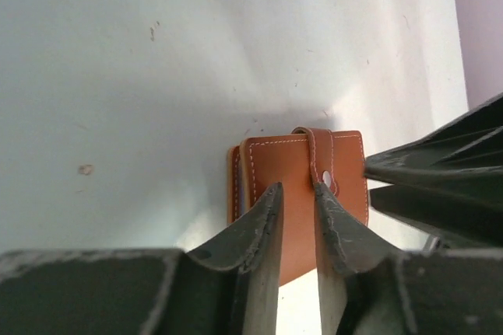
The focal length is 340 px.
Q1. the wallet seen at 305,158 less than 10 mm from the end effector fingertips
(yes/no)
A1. no

